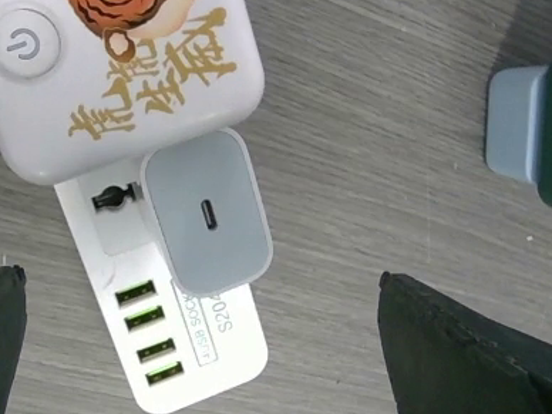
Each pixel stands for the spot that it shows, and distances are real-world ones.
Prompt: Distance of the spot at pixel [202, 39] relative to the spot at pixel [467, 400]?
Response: 8.1 cm

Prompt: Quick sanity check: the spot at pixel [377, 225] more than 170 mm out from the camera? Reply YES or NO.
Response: YES

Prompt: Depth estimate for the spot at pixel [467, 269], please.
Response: 27.2 cm

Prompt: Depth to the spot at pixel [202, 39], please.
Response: 12.0 cm

